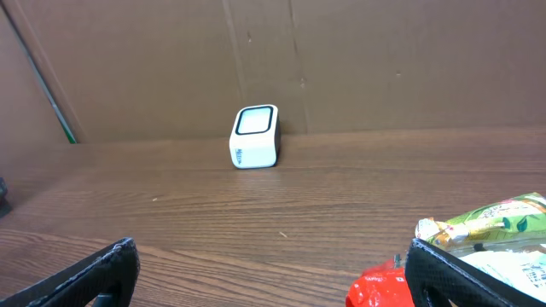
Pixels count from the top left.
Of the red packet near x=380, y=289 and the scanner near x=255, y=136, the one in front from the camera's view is the red packet.
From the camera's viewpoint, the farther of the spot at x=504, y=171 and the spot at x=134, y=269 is the spot at x=504, y=171.
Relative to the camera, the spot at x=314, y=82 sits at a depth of 59 centimeters.
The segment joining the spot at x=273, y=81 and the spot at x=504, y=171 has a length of 44 centimeters.
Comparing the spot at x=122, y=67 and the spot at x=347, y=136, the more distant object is the spot at x=122, y=67.
